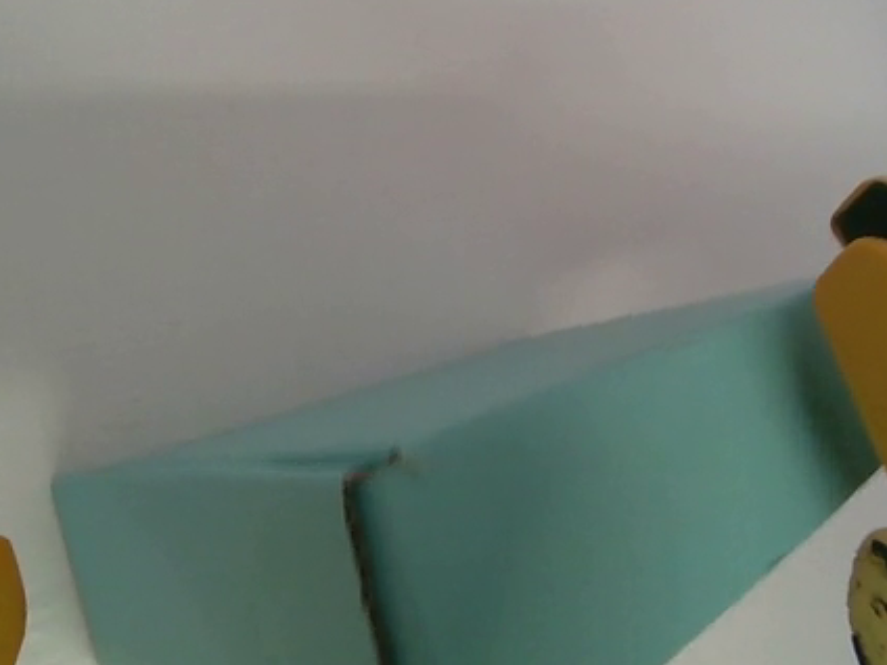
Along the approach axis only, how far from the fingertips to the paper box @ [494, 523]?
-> 1.0 cm
